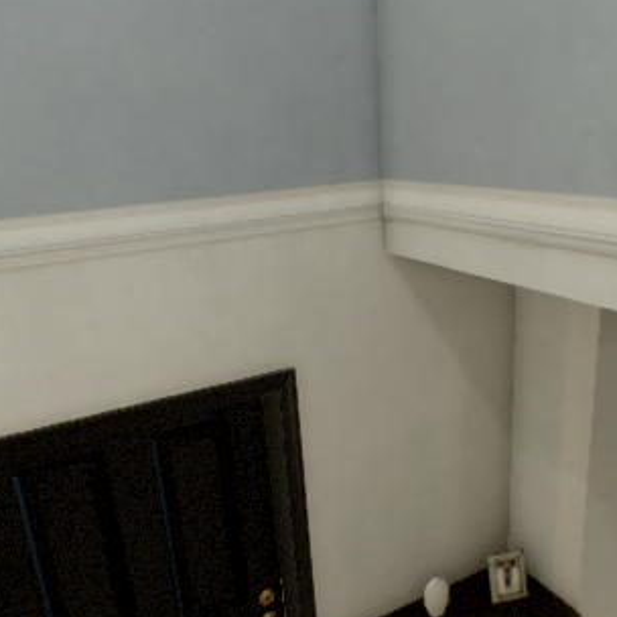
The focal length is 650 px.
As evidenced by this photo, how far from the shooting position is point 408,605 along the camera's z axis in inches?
106

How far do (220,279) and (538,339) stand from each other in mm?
1310

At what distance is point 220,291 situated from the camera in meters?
2.06

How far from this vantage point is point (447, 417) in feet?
8.51

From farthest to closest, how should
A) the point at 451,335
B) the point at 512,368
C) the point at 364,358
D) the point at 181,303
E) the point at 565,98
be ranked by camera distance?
the point at 512,368
the point at 451,335
the point at 364,358
the point at 181,303
the point at 565,98

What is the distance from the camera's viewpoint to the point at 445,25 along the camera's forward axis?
1.82 m

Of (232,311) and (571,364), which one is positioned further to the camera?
(571,364)

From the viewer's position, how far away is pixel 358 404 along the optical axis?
2385mm

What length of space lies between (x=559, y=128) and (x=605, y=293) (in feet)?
1.31

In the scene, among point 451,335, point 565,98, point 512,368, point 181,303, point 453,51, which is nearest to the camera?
point 565,98

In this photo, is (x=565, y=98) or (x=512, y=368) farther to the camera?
(x=512, y=368)

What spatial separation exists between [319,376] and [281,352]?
0.60ft

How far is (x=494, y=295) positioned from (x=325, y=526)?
1.12m

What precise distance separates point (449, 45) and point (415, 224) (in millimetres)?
538

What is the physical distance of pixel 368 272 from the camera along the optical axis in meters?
2.28

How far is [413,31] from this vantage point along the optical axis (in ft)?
6.40

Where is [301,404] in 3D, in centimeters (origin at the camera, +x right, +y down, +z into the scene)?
(-2, 35, 227)

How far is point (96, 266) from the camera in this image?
1882mm

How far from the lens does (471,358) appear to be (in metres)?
2.59

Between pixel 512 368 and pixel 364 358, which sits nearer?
pixel 364 358

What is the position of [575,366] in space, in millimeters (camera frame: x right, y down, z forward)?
(1014, 224, 2390)

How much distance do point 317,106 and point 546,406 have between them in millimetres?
1474

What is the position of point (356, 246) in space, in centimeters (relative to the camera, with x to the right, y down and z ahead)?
(17, -20, 224)
